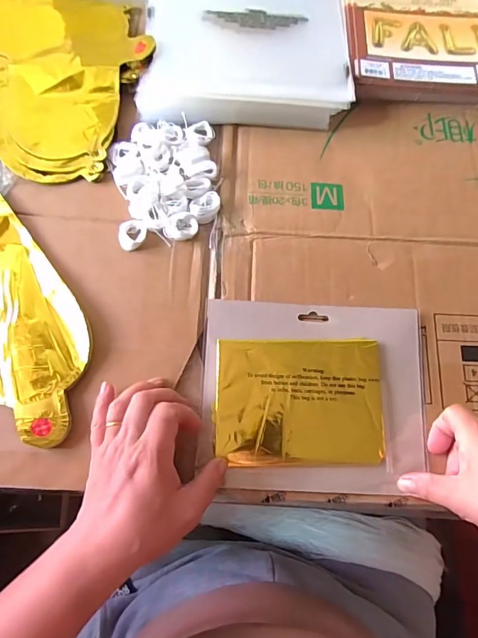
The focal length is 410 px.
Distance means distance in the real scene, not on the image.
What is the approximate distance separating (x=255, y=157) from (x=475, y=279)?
0.26 metres

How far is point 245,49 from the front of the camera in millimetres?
477

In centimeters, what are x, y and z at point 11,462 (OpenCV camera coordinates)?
(-18.8, 11.9, 33.6)

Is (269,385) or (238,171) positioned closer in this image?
(269,385)

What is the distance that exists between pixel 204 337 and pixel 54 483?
0.570 ft

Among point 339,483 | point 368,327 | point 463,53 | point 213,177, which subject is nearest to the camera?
point 339,483

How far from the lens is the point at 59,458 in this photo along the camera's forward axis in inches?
13.33

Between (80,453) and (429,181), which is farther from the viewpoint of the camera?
(429,181)

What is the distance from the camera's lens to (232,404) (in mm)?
357

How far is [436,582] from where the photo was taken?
50.2 centimetres

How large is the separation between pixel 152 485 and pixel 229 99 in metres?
0.39

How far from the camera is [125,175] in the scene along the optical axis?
0.43 meters

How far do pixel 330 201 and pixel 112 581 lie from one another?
1.255ft

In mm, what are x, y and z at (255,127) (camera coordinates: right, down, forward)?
(19, -210, 469)

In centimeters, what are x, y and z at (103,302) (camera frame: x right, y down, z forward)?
(-12.4, -1.5, 37.9)

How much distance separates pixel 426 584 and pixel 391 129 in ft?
1.79

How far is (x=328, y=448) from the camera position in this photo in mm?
347

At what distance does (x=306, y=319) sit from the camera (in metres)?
0.38

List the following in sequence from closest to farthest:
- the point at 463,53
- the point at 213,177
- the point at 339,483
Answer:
the point at 339,483 < the point at 213,177 < the point at 463,53

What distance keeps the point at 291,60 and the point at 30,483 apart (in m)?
0.49

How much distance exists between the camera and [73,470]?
1.112 ft

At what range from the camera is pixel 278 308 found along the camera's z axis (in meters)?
0.39
